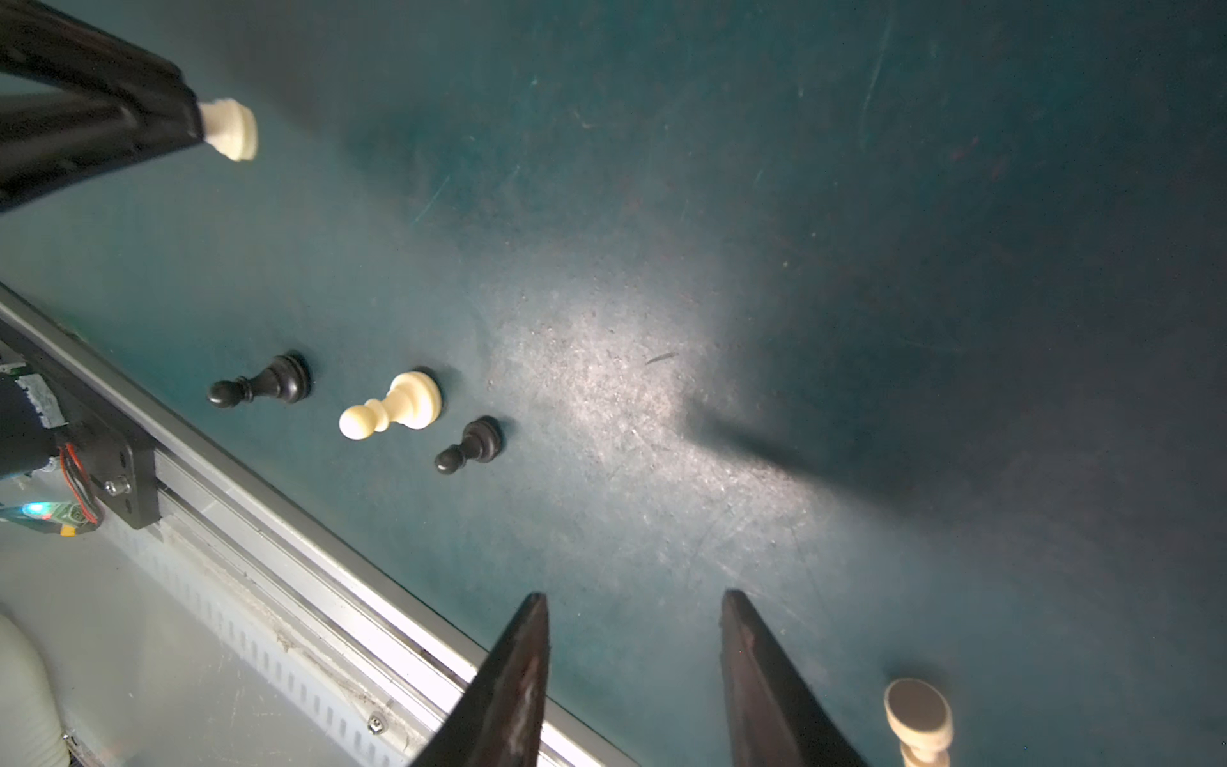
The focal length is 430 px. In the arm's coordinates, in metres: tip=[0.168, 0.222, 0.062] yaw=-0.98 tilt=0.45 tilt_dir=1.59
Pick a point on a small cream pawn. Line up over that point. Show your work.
Small cream pawn: at (411, 406)
Going straight down, the gripper lands at: (683, 503)
Error right in the image ≈ -0.105 m
Error up in the image ≈ 0.023 m
Image right, in the arm's axes = (cos(yaw), sin(yaw)) = (cos(-0.98), sin(-0.98)) = (0.557, -0.830)
Image up, in the arm's axes = (-sin(yaw), cos(yaw)) = (0.830, 0.557)
Move = error right × image right + error up × image up = -0.105 × (0.557, -0.830) + 0.023 × (0.830, 0.557) = (-0.039, 0.100) m
Goal = tip + move = (0.168, 0.222) + (-0.039, 0.100) = (0.129, 0.322) m
Distance to move = √((-0.039)² + 0.100²) = 0.107 m
Already lined up (within 0.02 m)? 0.107 ≥ 0.02, so no
